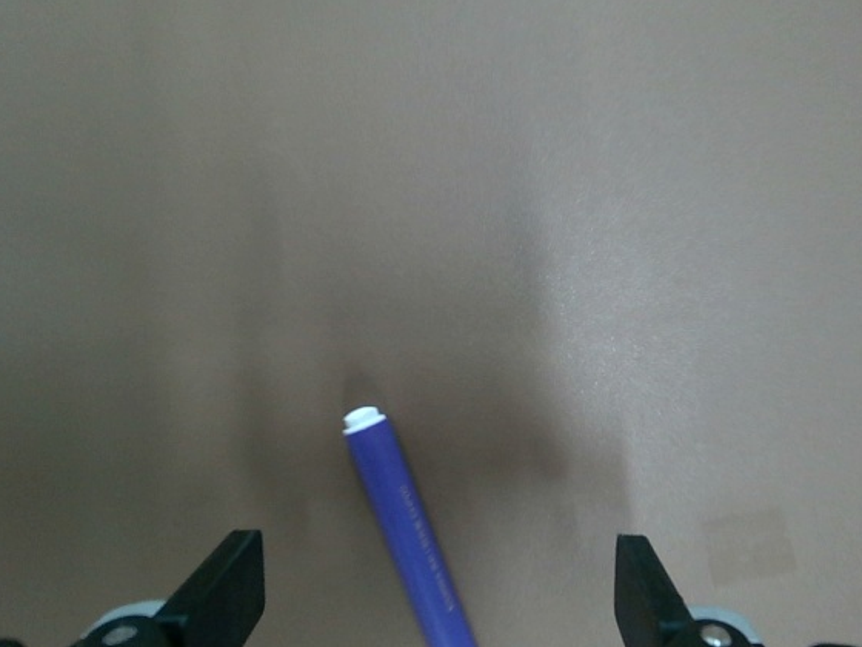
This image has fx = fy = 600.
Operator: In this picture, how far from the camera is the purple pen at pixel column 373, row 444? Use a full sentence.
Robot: The purple pen at pixel column 373, row 444 appears at a camera distance of 20.8 cm.
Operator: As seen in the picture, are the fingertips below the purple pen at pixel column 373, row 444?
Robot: Yes.
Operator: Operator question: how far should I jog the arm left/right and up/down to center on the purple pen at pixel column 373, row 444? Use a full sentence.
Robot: Lining the jaws up with the purple pen at pixel column 373, row 444 requires a translation of 2.7 cm left and 1.5 cm up.
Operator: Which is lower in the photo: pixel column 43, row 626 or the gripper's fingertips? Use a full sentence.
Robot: Pixel column 43, row 626 is lower in the photo.
